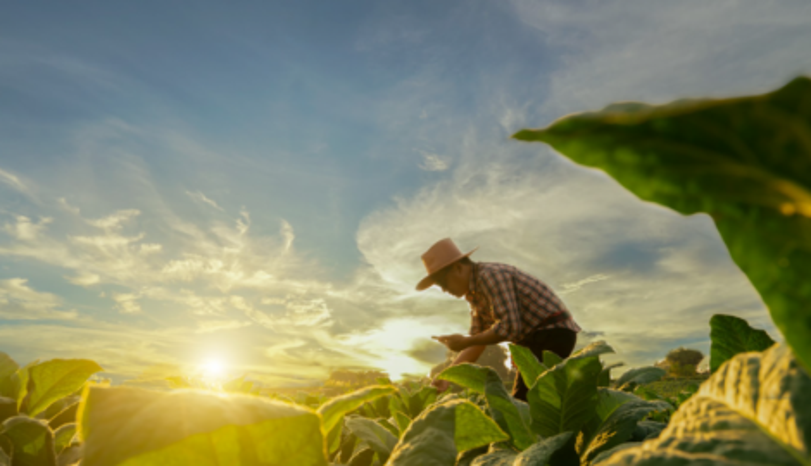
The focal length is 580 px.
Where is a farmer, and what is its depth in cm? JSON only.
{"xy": [499, 308], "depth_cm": 268.2}
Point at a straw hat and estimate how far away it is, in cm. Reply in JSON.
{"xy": [440, 259], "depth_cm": 318.2}
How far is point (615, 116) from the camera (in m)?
0.620
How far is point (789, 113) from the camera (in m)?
0.609
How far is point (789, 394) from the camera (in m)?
0.668
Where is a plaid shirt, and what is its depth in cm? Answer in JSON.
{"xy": [513, 302], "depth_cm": 268.7}
